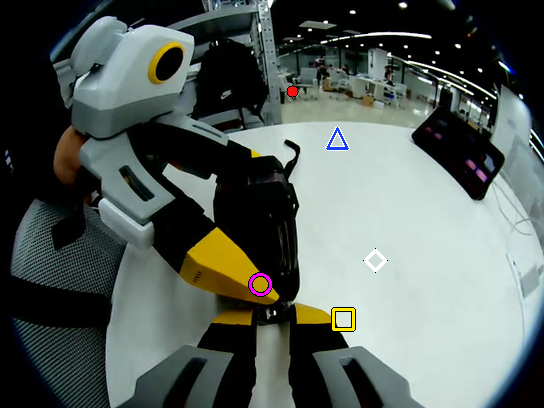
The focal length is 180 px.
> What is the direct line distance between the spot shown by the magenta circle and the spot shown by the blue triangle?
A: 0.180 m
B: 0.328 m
B
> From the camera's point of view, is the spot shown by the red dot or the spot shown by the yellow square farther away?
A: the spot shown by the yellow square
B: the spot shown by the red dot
B
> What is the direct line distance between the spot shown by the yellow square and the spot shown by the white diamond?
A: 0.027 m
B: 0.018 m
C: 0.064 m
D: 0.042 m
C
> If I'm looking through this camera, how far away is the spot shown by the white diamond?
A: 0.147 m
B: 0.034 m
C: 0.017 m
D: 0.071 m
A
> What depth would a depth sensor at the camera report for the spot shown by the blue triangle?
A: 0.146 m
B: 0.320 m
B
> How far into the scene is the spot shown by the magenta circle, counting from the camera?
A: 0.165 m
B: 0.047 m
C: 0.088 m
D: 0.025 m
C
